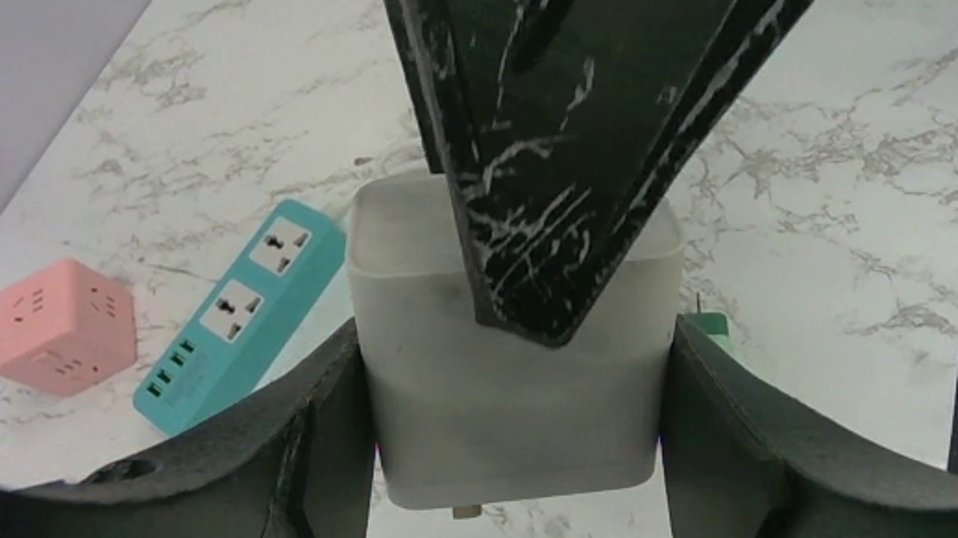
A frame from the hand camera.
### If a robot cleared objects in order of distance from the camera, nearest first, would the pink adapter be cleared before the white plug block at column 491, row 415?
1) no 2) yes
1)

### Which direction, right or left from the camera's perspective, does the teal power strip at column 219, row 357 travel if someone pushes it directly away from the white plug block at column 491, row 415?
1) right 2) left
2)

### Say the teal power strip is blown leftward. Does it drift toward the edge or the middle of the image?
1) the middle 2) the edge
2)

### Would the pink adapter have to shift right in the image to move horizontally toward the white plug block at column 491, row 415?
1) yes 2) no
1)

### Would the test x < width / 2 evaluate to true for the pink adapter?
1) no 2) yes
2)

